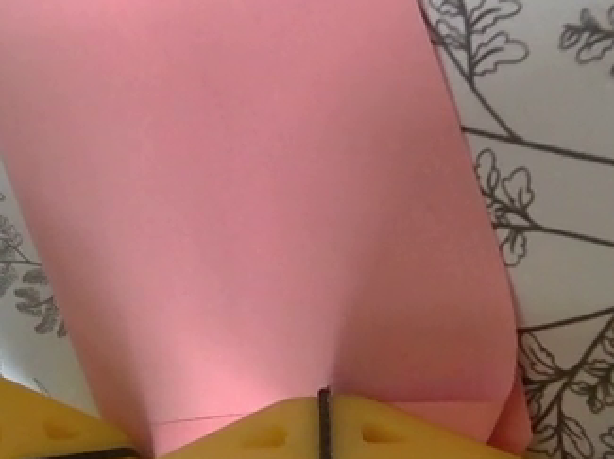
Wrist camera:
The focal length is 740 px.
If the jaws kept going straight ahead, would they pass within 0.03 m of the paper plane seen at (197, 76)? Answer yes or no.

No

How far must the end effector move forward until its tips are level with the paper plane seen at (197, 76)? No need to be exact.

0.02 m

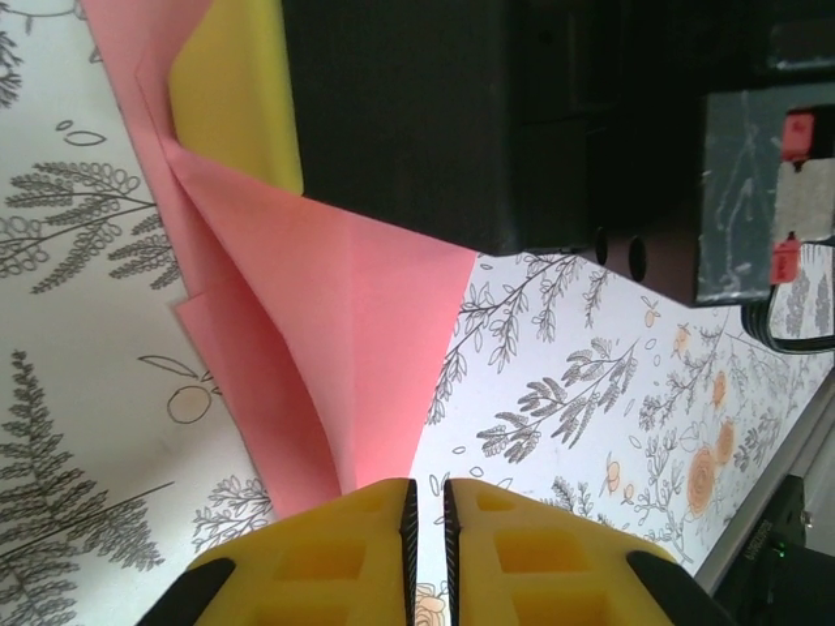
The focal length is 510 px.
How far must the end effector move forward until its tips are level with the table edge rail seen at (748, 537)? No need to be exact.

0.18 m

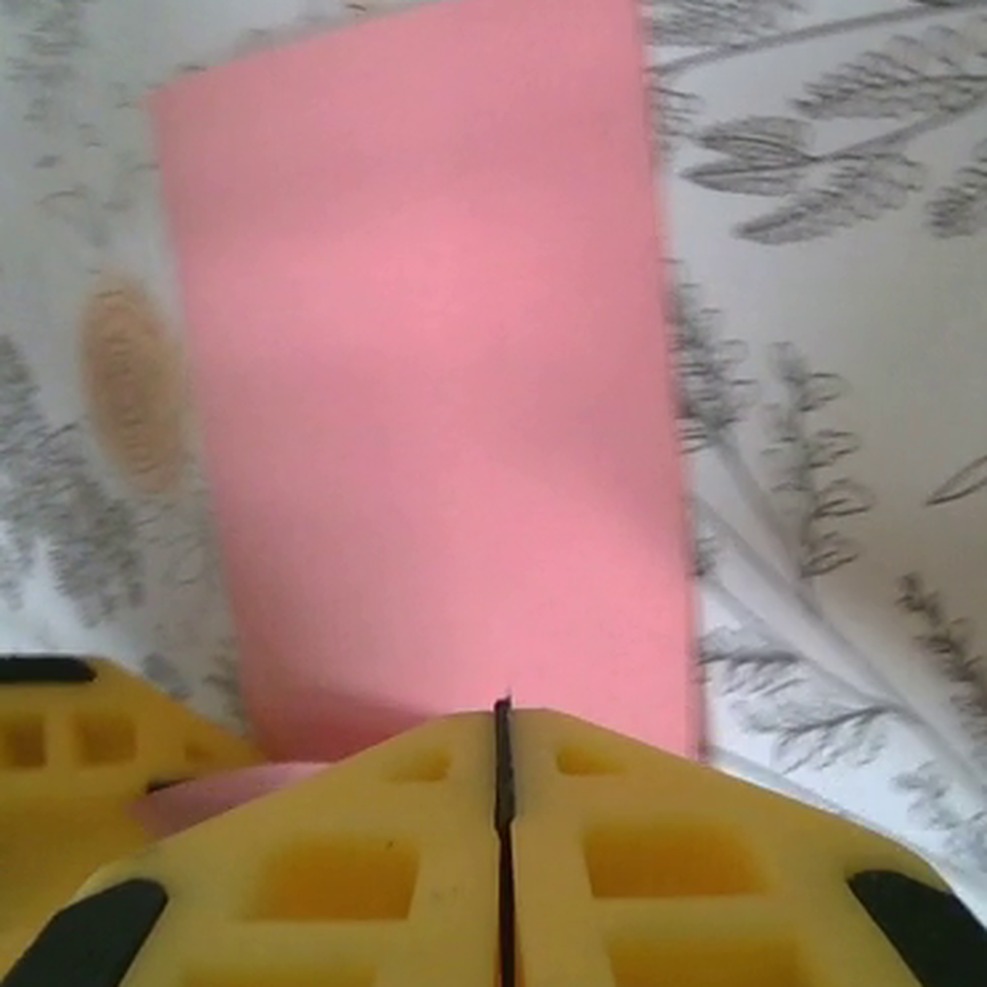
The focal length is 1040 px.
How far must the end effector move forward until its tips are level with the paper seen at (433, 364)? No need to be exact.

0.05 m

